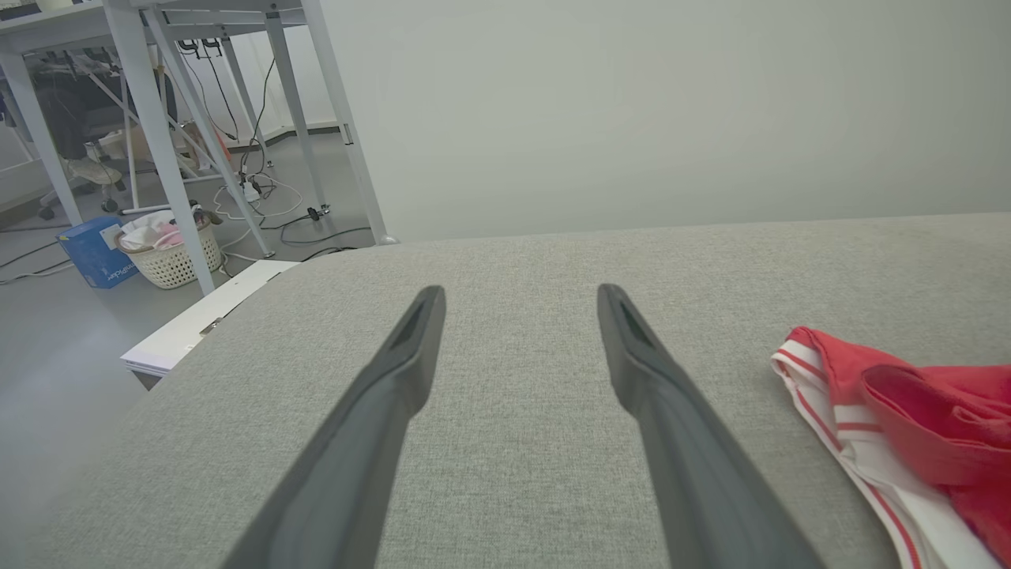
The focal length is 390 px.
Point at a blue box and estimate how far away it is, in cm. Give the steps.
Location: (103, 263)
Edge pixels: (85, 222), (111, 287)
Size in the image = √((111 − 85)² + (287 − 222)²) = 70 px
True size ≈ 22.9 cm
Distance = focal length × true size ÷ size in the image = 390 × 22.9 ÷ 70 = 127.6 cm
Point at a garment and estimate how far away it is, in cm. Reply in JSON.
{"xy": [911, 423], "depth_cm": 15.3}
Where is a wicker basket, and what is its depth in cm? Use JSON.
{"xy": [163, 263], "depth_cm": 114.4}
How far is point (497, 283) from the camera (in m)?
0.35
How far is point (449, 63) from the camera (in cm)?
56.1
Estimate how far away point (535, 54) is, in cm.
54.0
